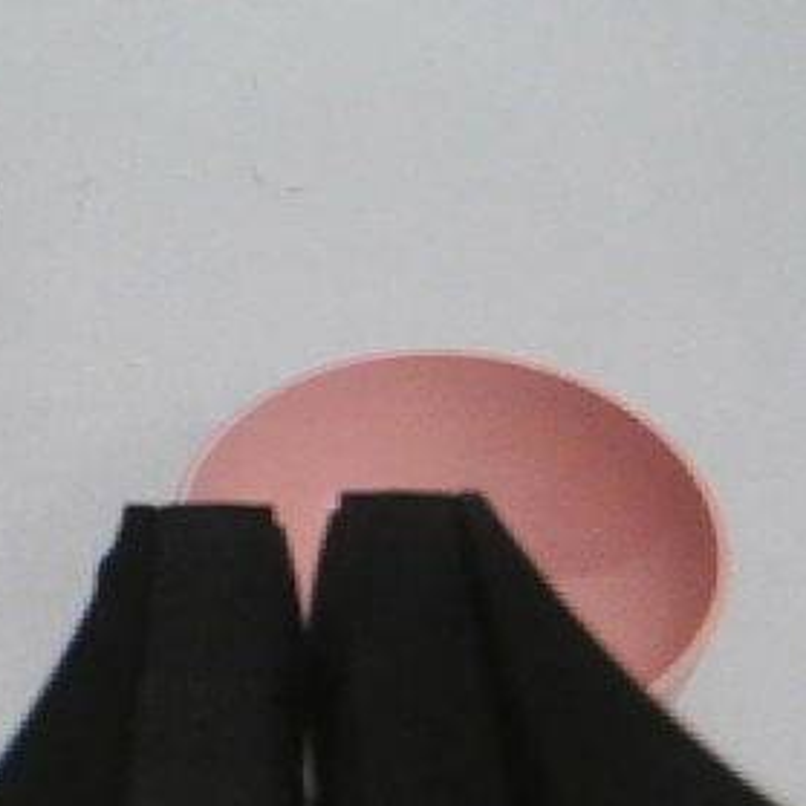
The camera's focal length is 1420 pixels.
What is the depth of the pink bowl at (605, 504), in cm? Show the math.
True size ≈ 13.0 cm
Opposite edges: (229, 424), (726, 567)
Apparent size = √((726 − 229)² + (567 − 424)²) = 517 px
Depth = focal length × true size / apparent size = 1420 × 13.0 / 517 = 35.7 cm
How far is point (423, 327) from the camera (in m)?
0.513
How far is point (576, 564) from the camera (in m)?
0.387
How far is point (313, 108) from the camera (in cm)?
65.9
